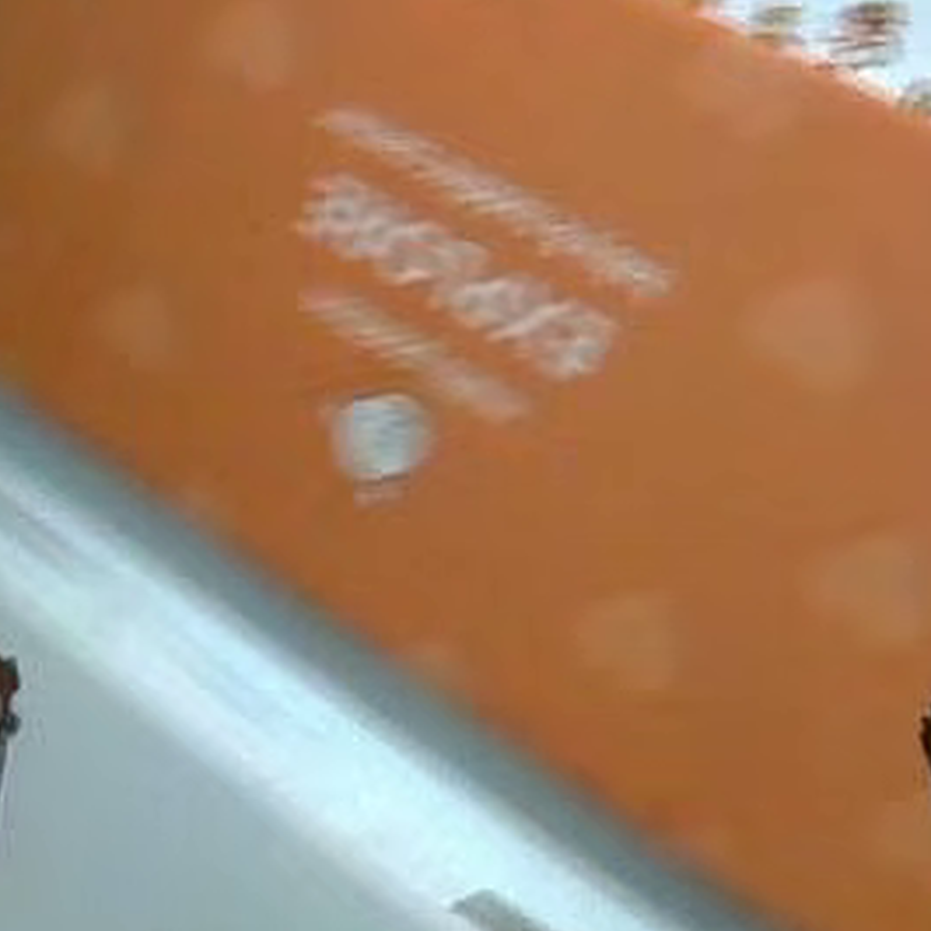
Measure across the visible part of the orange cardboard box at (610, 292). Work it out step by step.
True size: about 17.2 cm
Edges: (436, 679), (729, 32)
Apparent size = sqrt((729 - 436)^2 + (679 - 32)^2) = 710 px
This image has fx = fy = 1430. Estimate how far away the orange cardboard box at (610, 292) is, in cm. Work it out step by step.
Depth = focal length * true size / apparent size = 1430 * 17.2 / 710 = 34.6 cm
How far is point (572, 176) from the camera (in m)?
0.348
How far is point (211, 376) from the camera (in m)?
0.400
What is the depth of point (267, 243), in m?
0.387
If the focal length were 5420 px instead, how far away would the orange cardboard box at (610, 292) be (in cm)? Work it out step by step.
Depth = focal length * true size / apparent size = 5420 * 17.2 / 710 = 131.3 cm
